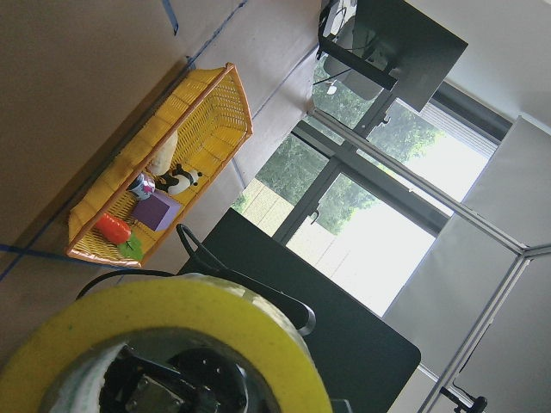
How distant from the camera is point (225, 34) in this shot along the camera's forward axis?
70.9cm

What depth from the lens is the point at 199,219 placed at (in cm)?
124.0

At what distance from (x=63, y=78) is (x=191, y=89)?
0.734ft

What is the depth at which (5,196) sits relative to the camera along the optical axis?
1.671 ft

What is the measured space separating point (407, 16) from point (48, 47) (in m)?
0.897

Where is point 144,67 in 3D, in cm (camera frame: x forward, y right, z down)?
(58.1, -19.1, -20.5)

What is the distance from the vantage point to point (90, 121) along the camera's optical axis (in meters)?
0.557

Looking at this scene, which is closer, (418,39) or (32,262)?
(32,262)

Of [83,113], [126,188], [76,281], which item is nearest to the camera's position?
[83,113]

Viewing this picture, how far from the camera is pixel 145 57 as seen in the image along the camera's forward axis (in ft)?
1.869

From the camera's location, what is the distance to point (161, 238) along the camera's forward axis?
87.5 cm

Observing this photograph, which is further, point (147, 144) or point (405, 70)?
point (405, 70)

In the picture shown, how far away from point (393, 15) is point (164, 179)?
2.460ft

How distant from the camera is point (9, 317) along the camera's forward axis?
0.685m

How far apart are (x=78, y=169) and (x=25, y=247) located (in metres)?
0.144

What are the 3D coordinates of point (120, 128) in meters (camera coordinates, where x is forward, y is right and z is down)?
(0.623, -0.242, -0.125)

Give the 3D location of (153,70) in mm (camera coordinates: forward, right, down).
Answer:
(606, -185, -209)

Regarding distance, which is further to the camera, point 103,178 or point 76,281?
point 76,281

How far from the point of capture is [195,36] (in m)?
0.640

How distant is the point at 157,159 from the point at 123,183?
0.082m

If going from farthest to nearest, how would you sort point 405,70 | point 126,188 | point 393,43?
1. point 405,70
2. point 393,43
3. point 126,188

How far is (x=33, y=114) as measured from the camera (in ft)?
1.529

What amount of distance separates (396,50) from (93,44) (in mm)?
954
